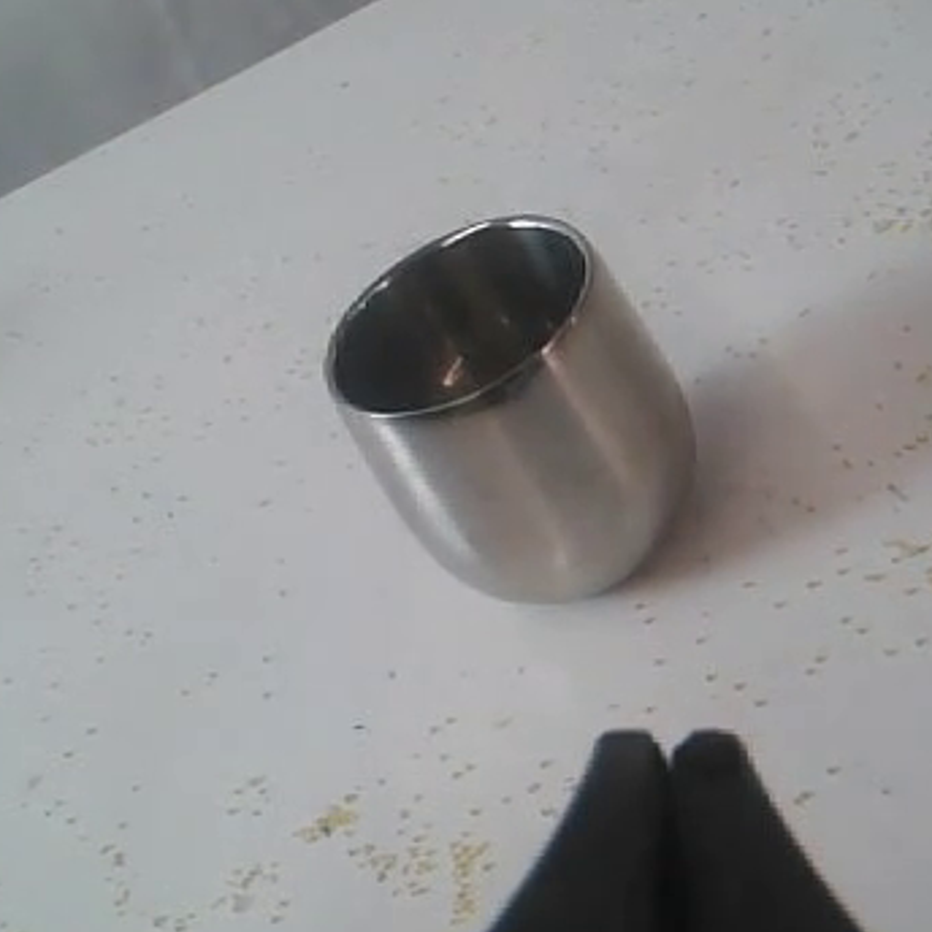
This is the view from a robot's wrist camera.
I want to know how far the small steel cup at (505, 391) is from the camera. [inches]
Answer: 11 in
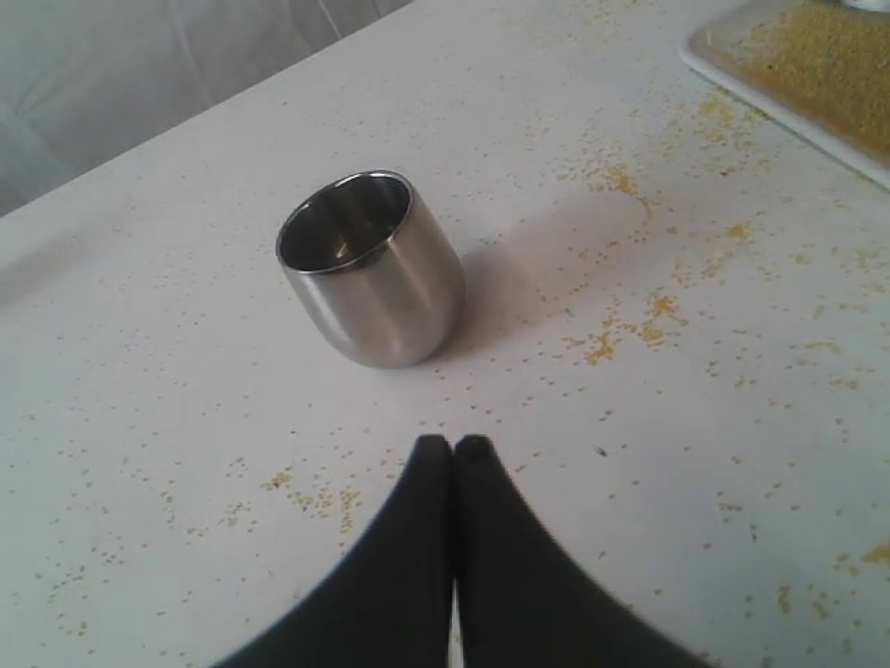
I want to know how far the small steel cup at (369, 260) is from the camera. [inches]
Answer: 11 in
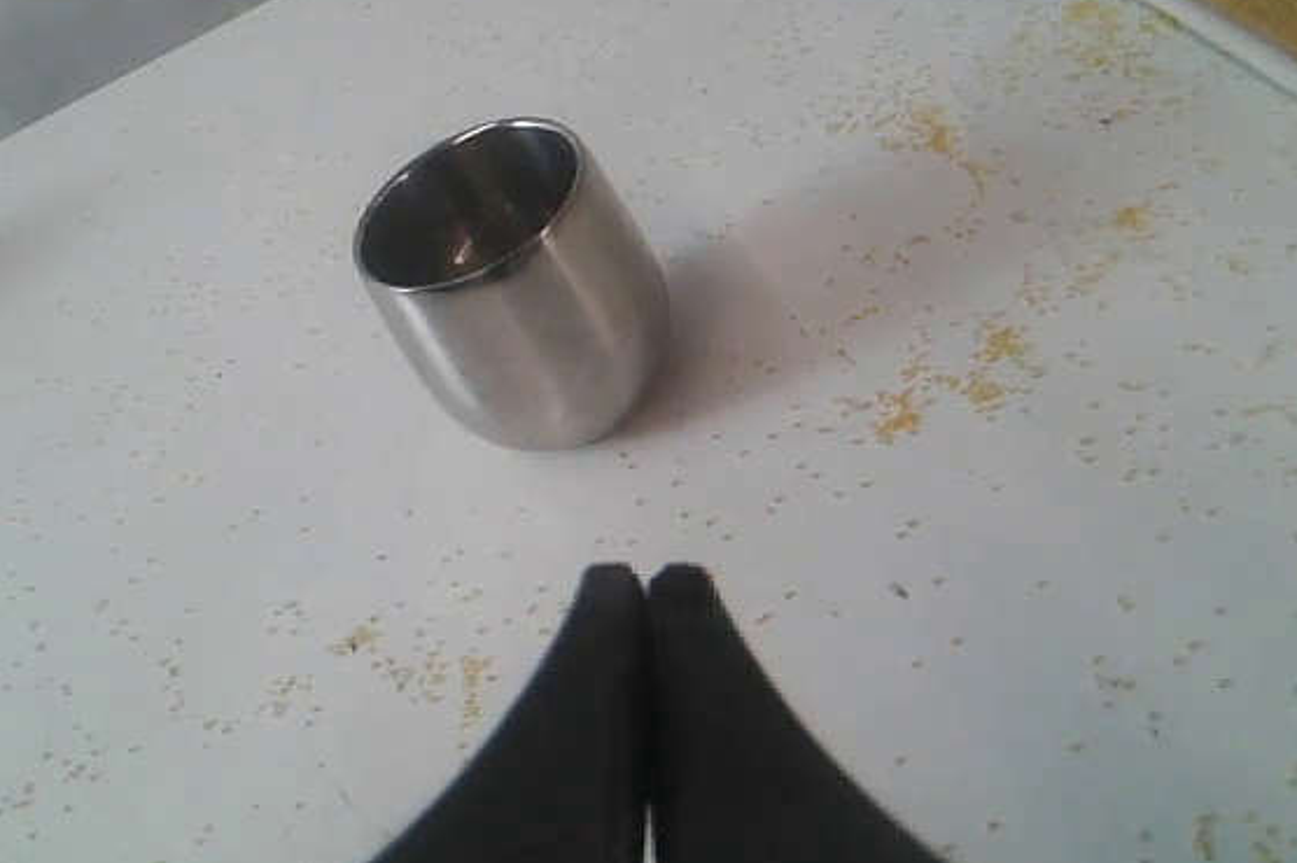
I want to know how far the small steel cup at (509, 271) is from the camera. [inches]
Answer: 11 in
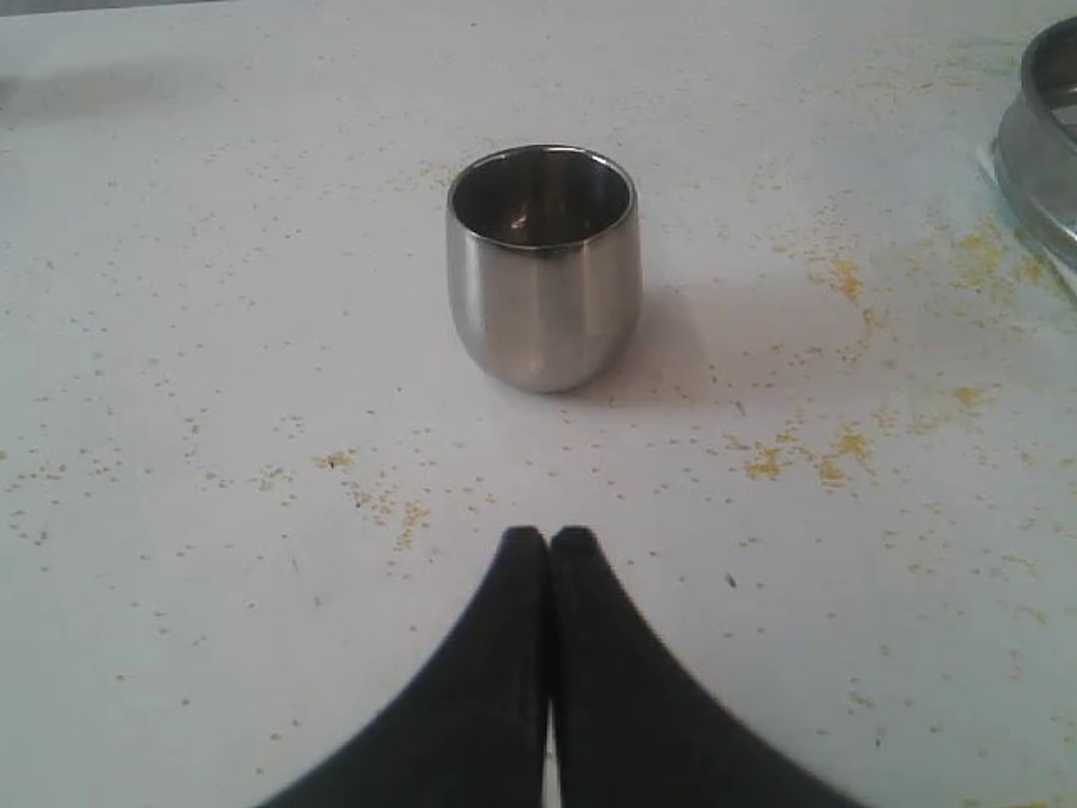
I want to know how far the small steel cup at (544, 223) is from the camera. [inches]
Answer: 13 in
